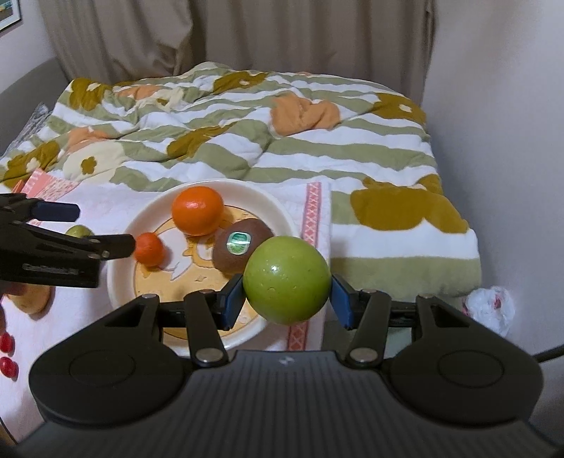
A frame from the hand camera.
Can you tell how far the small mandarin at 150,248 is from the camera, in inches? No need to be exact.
10 inches
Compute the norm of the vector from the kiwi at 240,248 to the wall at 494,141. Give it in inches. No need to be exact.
28 inches
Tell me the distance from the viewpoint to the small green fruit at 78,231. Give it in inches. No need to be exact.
10 inches
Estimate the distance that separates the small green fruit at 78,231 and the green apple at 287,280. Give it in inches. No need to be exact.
11 inches
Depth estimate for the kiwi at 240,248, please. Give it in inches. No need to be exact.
9 inches
